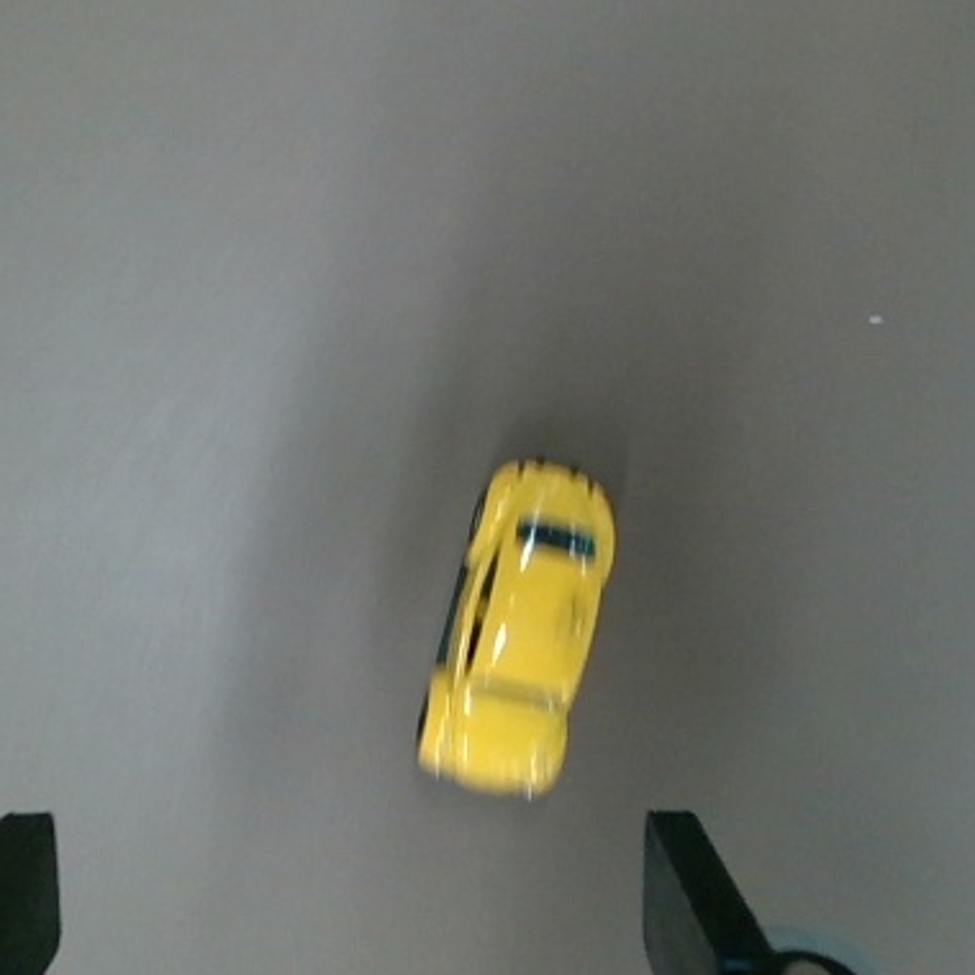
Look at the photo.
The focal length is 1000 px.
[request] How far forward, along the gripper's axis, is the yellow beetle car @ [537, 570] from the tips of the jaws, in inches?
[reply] 4.9 in along the approach axis.
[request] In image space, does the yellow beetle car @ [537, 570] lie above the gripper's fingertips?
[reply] Yes.
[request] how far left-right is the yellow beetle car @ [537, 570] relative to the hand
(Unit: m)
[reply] Something like 0.045 m to the right.
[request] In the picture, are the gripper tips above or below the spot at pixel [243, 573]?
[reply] The gripper tips appear below the spot at pixel [243, 573] in the picture.
